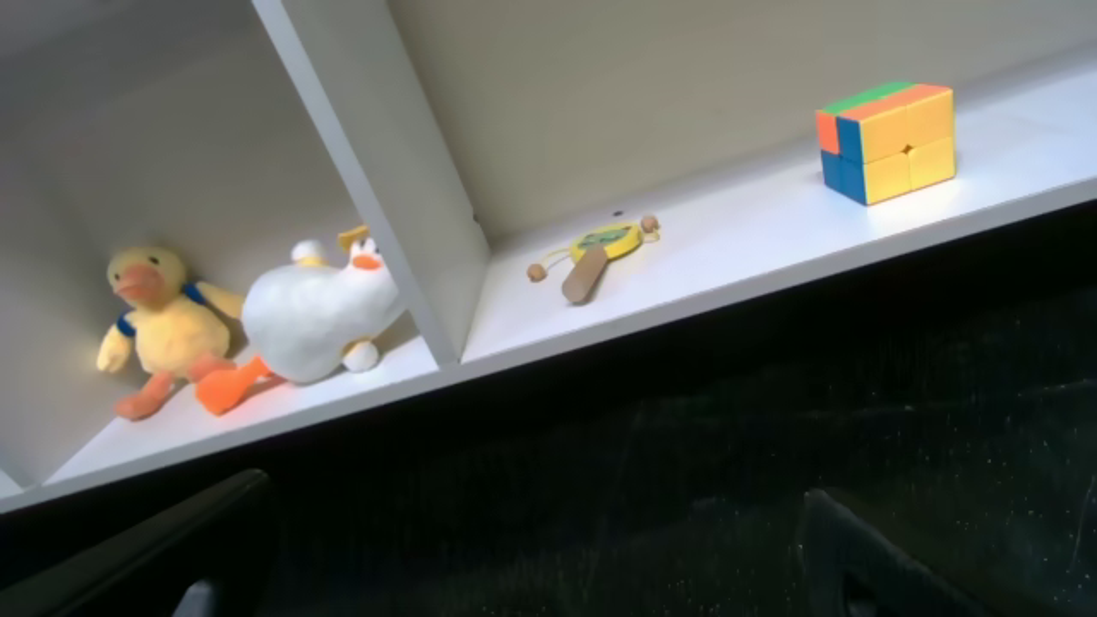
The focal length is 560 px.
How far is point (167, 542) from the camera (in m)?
0.07
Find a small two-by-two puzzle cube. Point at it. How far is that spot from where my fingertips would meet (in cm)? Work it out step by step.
Where the fingertips would meet: at (547, 486), depth ≈ 9.9 cm
Small two-by-two puzzle cube: at (888, 127), depth ≈ 30.1 cm
Ahead = object depth - fingertip depth = 30.1 - 9.9 = 20.2 cm
Right of the fingertips ≈ 18.5 cm
Down from the fingertips ≈ -13.1 cm
Total distance = √(ahead² + right² + down²) = √(20.2² + 18.5² + (-13.1)²) = 30.4 cm
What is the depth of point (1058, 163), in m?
0.29
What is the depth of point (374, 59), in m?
0.34
